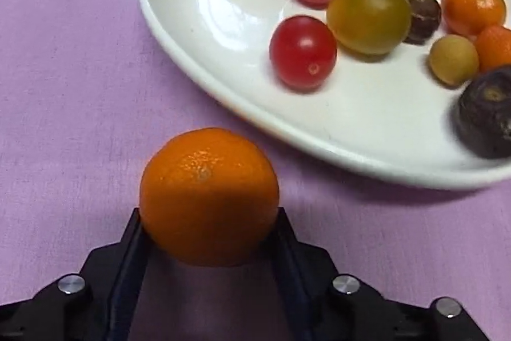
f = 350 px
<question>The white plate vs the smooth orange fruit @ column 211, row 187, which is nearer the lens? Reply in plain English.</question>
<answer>The smooth orange fruit is in front.</answer>
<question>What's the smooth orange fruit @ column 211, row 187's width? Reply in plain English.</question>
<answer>0.043 m, roughly.</answer>
